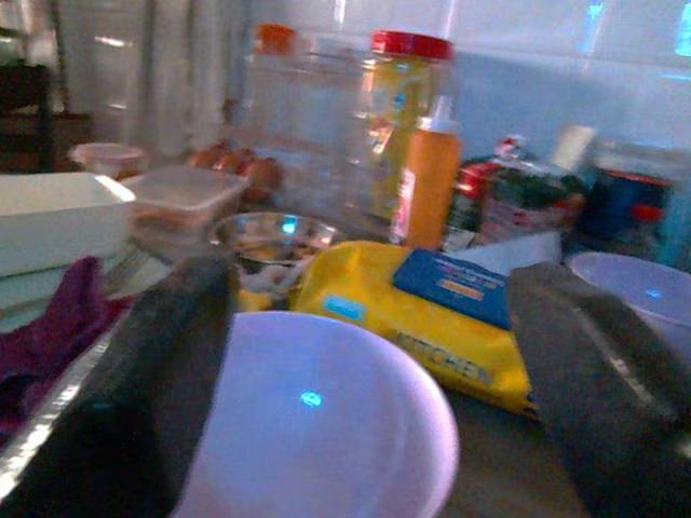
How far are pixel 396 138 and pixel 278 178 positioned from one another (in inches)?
7.32

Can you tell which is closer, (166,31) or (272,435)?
(272,435)

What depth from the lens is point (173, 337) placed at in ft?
0.21

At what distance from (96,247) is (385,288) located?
236mm

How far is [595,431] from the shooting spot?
67 mm

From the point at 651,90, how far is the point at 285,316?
487 mm

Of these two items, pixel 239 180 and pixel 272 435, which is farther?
pixel 239 180

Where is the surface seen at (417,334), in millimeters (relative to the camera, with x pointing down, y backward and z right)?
(53, -274, 45)

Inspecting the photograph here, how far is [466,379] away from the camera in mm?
259

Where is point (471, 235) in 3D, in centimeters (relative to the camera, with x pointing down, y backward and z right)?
(-1.5, -47.5, 13.7)

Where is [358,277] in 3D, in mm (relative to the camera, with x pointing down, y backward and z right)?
(20, -309, 10)

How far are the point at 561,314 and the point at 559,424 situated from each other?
0.02 meters

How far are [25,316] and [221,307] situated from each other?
265 mm

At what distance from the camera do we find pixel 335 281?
1.015ft

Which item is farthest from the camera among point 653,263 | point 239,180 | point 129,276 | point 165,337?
point 239,180

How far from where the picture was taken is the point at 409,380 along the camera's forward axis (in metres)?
0.21

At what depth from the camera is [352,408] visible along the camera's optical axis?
217mm

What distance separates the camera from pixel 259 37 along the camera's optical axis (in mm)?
701

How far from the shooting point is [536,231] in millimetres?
430

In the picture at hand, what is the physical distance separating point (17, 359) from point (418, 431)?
211mm

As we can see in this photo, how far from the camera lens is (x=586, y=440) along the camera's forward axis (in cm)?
6.9

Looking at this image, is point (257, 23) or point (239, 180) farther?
point (257, 23)

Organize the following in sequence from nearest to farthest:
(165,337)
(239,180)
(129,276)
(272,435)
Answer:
(165,337), (272,435), (129,276), (239,180)
